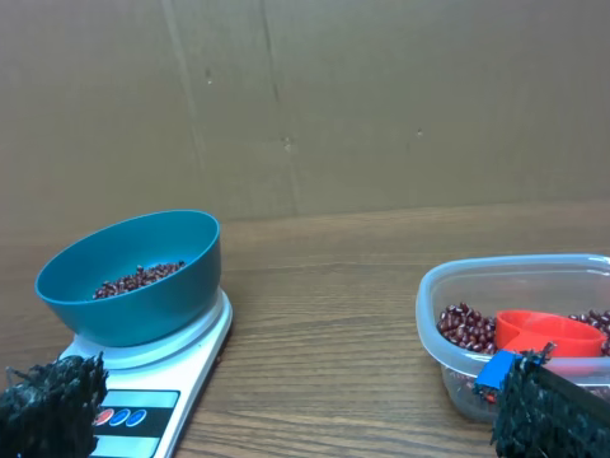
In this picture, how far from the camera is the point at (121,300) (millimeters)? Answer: about 316mm
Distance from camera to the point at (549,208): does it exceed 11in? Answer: yes
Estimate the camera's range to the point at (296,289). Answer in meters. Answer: about 0.469m
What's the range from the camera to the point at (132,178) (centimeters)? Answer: about 68.9cm
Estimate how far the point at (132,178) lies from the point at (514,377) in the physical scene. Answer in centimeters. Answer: about 69.5cm
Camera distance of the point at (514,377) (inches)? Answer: about 3.6in
